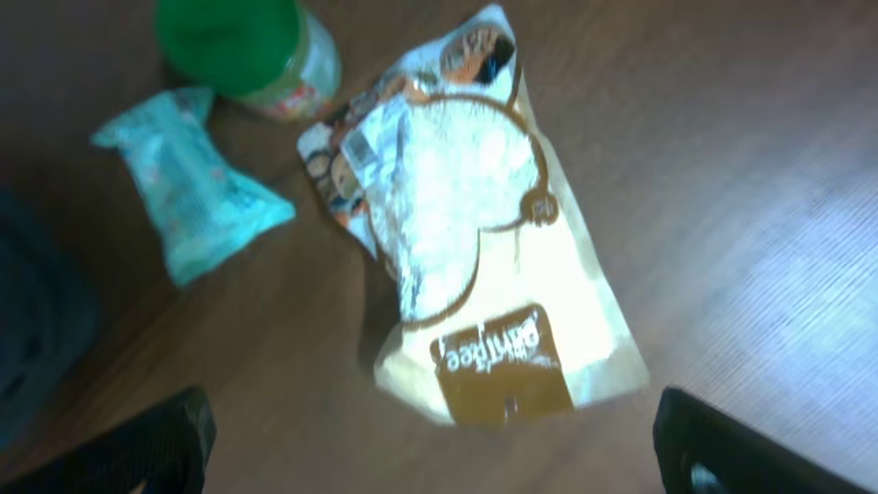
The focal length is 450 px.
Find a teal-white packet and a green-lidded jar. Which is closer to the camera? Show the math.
Teal-white packet: at (211, 210), depth ~ 26.7 cm
Green-lidded jar: at (251, 47), depth ~ 21.5 cm
Compare the depths: 21.5 < 26.7
Closer to the camera: green-lidded jar
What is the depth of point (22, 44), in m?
0.34
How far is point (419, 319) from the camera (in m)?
0.24
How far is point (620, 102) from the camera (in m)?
0.26
